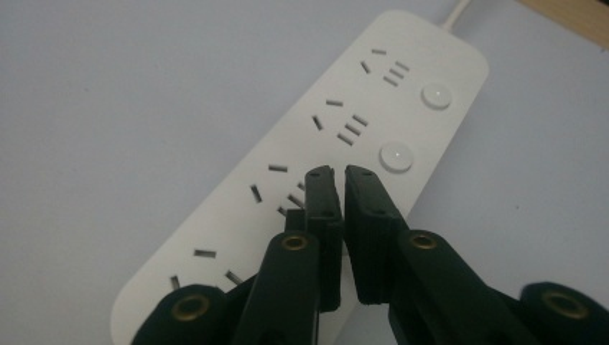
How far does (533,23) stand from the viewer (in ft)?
0.754

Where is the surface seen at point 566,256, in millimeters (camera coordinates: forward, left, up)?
(156, -132, -42)

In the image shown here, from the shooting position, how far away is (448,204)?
0.161 m

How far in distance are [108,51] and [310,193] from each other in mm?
172

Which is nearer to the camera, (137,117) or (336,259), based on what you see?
(336,259)

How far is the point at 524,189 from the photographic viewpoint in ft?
0.558

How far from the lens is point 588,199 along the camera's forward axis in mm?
171

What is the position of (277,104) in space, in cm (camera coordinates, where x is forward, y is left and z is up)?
(17.8, 1.5, 3.9)

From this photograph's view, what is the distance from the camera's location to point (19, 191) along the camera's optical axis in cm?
14.3

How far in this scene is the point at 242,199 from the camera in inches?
4.69

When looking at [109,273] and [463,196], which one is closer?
[109,273]

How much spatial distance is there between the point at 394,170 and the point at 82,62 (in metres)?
0.182

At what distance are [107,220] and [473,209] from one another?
0.588 feet

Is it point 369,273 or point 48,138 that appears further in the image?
point 48,138

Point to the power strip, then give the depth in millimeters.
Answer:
(316,157), 130 millimeters

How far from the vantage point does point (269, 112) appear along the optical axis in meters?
0.175

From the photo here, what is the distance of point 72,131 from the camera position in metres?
0.159

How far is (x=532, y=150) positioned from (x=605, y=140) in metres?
0.052
